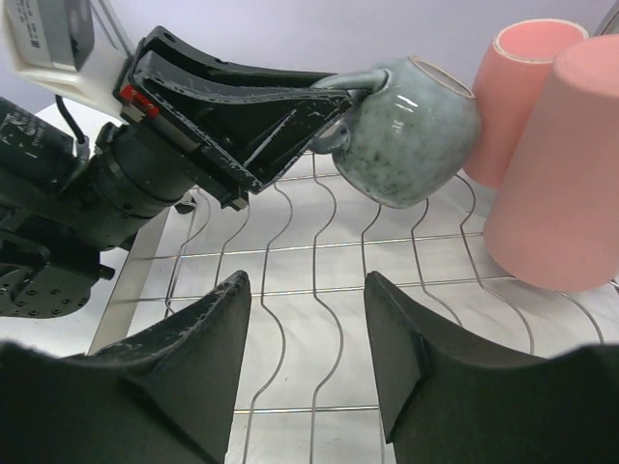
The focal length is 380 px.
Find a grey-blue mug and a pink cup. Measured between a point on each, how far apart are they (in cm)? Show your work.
Grey-blue mug: at (409, 134), depth ≈ 23.6 cm
Pink cup: at (516, 63), depth ≈ 23.8 cm
Gap across the image ≈ 8.4 cm
Depth gap = 23.8 − 23.6 = 0.2 cm
Total distance = √(gap across the image² + depth gap²) = √(8.4² + 0.2²) = 8.4 cm
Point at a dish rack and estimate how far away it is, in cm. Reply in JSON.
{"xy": [308, 239], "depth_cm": 36.6}
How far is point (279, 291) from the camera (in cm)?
33.3
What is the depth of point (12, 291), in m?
0.253
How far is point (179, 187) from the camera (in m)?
0.236
